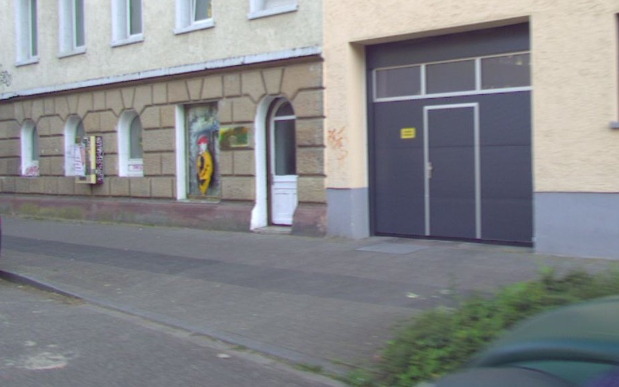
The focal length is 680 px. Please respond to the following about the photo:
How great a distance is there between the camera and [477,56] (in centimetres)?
955

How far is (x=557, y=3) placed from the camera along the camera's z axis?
8.23 meters

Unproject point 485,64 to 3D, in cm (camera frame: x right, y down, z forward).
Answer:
(257, -183, 955)

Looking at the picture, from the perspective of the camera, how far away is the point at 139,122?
597 inches

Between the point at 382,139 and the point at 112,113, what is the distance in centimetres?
700

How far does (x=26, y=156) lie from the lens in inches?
723

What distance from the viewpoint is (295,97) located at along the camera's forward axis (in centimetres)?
1149

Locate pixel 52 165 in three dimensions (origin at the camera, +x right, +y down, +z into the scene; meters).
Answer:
(-6.10, -0.68, 17.06)

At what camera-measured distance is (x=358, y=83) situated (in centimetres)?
1081

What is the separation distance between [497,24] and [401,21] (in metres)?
1.48

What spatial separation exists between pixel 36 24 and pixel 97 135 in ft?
12.3

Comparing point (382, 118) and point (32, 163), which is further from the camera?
point (32, 163)

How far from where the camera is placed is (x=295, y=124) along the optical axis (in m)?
12.1

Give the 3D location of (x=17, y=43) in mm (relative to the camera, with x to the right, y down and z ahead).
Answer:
(-7425, -3771, 18173)

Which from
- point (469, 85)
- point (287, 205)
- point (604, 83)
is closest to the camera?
point (604, 83)

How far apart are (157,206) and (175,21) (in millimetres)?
3625

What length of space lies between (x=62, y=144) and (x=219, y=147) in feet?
18.3

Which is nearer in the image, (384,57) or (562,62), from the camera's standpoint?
(562,62)

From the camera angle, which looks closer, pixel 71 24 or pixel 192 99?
pixel 192 99

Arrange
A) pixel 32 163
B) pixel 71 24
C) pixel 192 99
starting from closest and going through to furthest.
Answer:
pixel 192 99 < pixel 71 24 < pixel 32 163

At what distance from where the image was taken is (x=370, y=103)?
11.0 meters

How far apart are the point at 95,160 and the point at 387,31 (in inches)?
317

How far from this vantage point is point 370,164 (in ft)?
36.1
